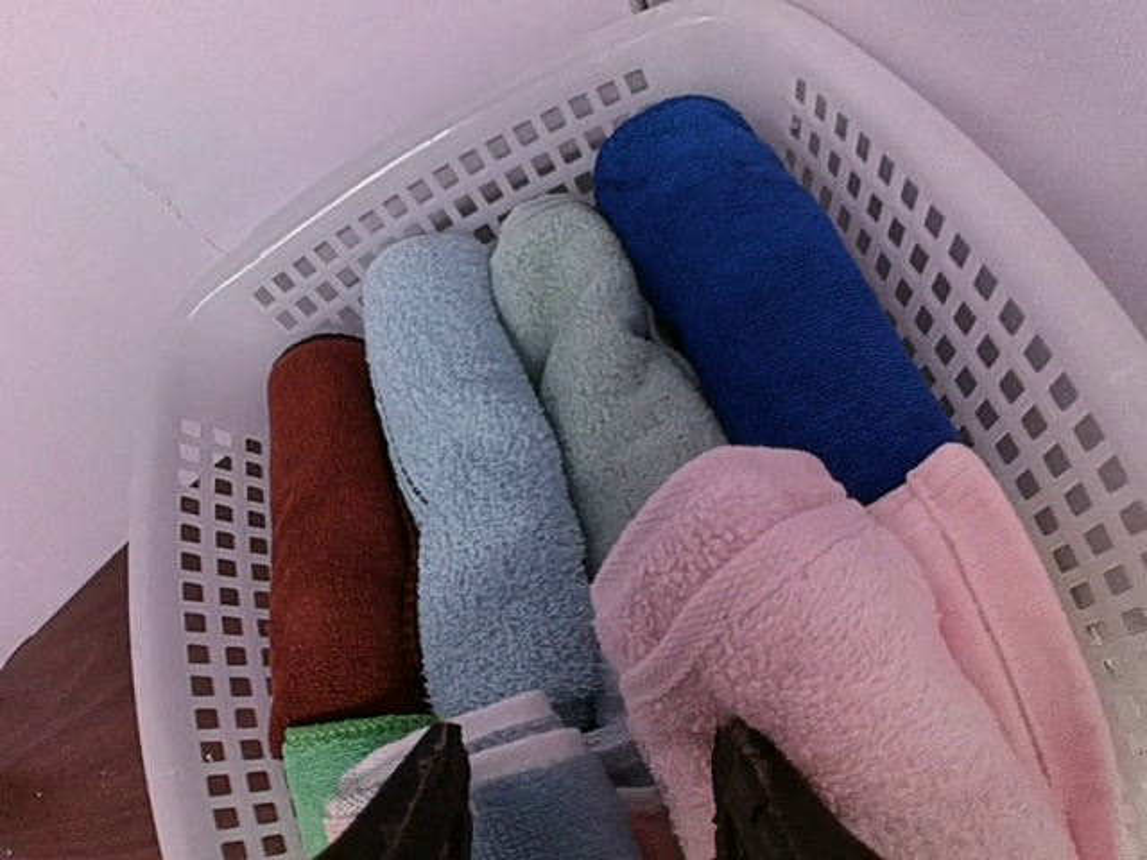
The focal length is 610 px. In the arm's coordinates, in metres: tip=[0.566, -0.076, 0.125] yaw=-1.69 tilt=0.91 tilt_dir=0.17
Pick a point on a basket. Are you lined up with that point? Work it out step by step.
Basket: at (1022, 341)
Where the gripper would land if lowered straight down: (617, 745)
Offset right in the picture ≈ 0.096 m
Offset up in the picture ≈ 0.072 m
Picture right, in the arm's axes = (cos(yaw), sin(yaw)) = (cos(-1.69), sin(-1.69)) = (-0.119, -0.993)
Picture up, in the arm's axes = (-sin(yaw), cos(yaw)) = (0.993, -0.119)
Move = offset right * picture right + offset up * picture up = 0.096 * (-0.119, -0.993) + 0.072 * (0.993, -0.119) = (0.060, -0.104) m
Target = tip + move = (0.566, -0.076) + (0.060, -0.104) = (0.626, -0.180) m
Distance to move = sqrt(0.060^2 + (-0.104)^2) = 0.120 m
Lined up (within 0.02 m)? 0.120 >= 0.02, so no
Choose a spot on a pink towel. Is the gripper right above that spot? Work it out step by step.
Pink towel: at (758, 601)
Where the gripper would land if lowered straight down: (617, 745)
Offset right in the picture ≈ 0.030 m
Offset up in the picture ≈ 0.023 m
Picture right, in the arm's axes = (cos(yaw), sin(yaw)) = (cos(-1.69), sin(-1.69)) = (-0.119, -0.993)
Picture up, in the arm's axes = (-sin(yaw), cos(yaw)) = (0.993, -0.119)
Move = offset right * picture right + offset up * picture up = 0.030 * (-0.119, -0.993) + 0.023 * (0.993, -0.119) = (0.019, -0.033) m
Target = tip + move = (0.566, -0.076) + (0.019, -0.033) = (0.585, -0.109) m
Distance to move = sqrt(0.019^2 + (-0.033)^2) = 0.038 m
Lined up (within 0.02 m)? 0.038 >= 0.02, so no
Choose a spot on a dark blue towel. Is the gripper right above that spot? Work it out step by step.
Dark blue towel: at (746, 269)
Where the gripper would land if lowered straight down: (617, 745)
Offset right in the picture ≈ 0.035 m
Offset up in the picture ≈ 0.111 m
Picture right, in the arm's axes = (cos(yaw), sin(yaw)) = (cos(-1.69), sin(-1.69)) = (-0.119, -0.993)
Picture up, in the arm's axes = (-sin(yaw), cos(yaw)) = (0.993, -0.119)
Move = offset right * picture right + offset up * picture up = 0.035 * (-0.119, -0.993) + 0.111 * (0.993, -0.119) = (0.106, -0.048) m
Target = tip + move = (0.566, -0.076) + (0.106, -0.048) = (0.672, -0.124) m
Distance to move = sqrt(0.106^2 + (-0.048)^2) = 0.116 m
Lined up (within 0.02 m)? 0.116 >= 0.02, so no
